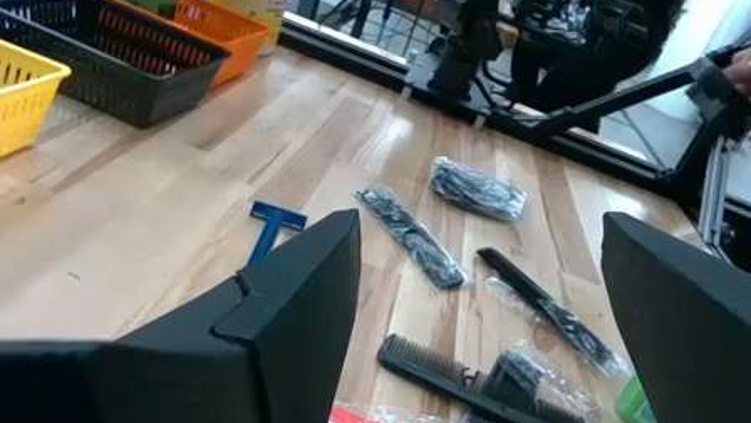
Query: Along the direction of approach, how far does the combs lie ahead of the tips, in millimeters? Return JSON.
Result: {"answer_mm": 292}
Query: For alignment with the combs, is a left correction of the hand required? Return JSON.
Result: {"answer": true}
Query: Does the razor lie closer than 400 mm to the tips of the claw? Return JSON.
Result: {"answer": true}
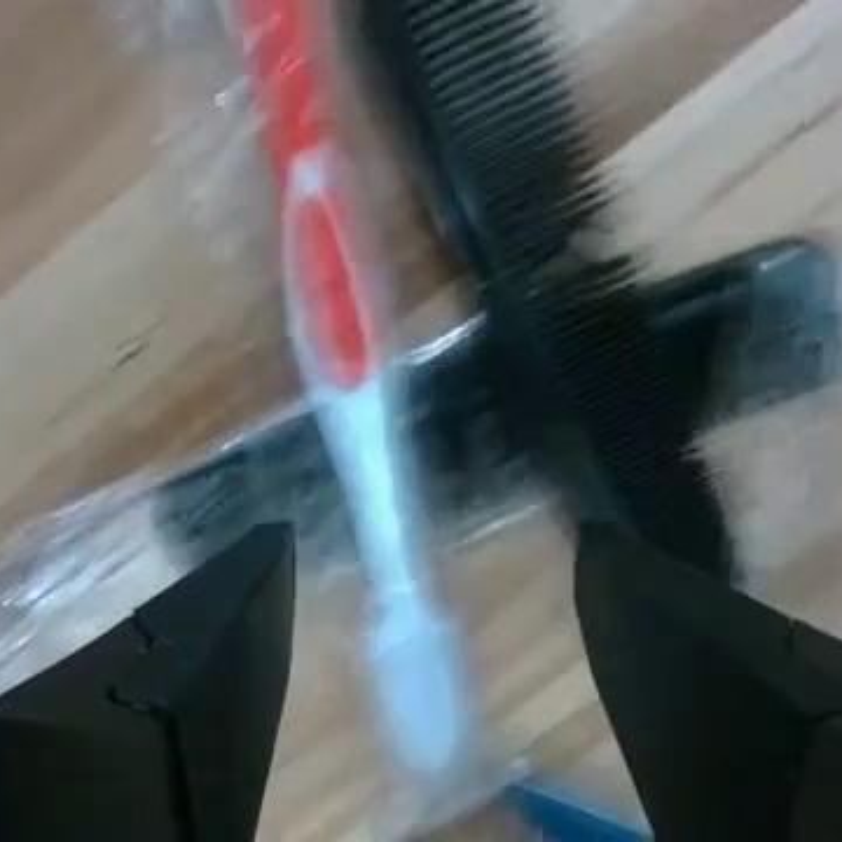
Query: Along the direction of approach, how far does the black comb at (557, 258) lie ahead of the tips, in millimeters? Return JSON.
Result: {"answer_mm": 29}
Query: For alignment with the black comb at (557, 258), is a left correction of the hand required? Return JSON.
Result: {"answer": false}
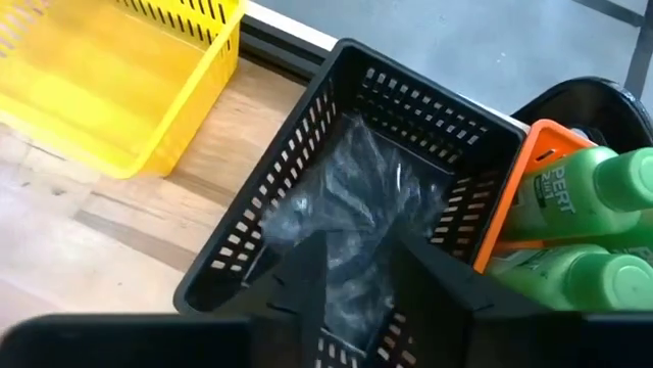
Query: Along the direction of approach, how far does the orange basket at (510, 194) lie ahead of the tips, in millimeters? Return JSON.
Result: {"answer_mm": 49}
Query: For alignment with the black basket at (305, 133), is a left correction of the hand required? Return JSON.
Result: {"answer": true}
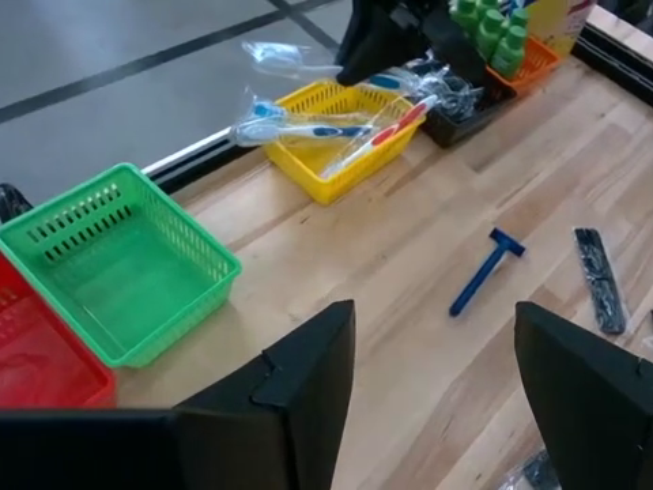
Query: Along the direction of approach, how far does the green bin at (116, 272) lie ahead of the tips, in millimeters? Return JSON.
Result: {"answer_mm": 253}
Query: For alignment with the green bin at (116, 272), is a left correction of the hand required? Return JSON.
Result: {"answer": true}
